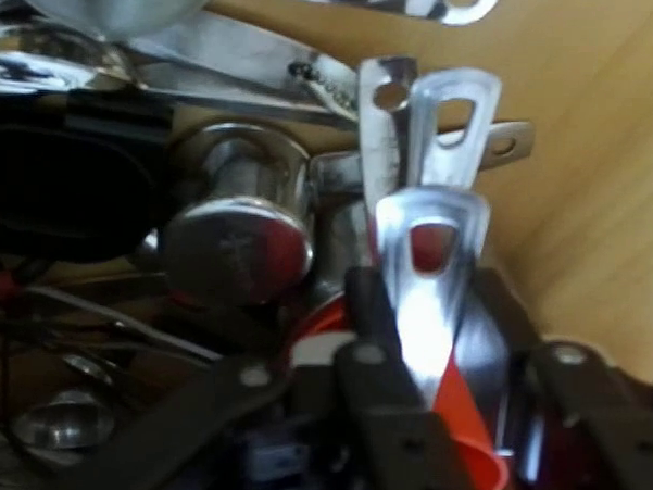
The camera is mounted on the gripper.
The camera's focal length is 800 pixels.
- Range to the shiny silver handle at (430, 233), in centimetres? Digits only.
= 16.3
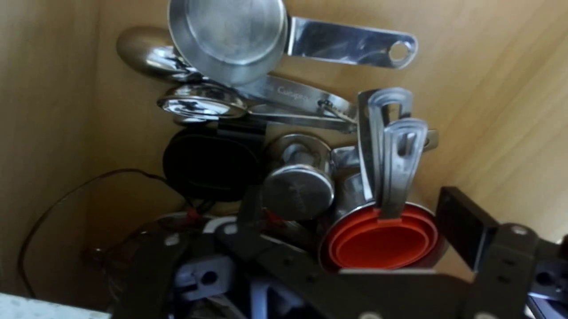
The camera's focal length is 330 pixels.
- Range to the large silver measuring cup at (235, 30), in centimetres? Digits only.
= 17.4
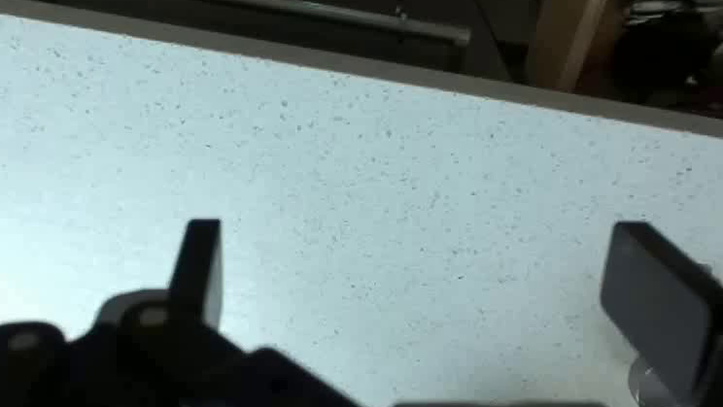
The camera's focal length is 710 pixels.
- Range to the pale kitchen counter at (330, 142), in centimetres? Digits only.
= 48.9
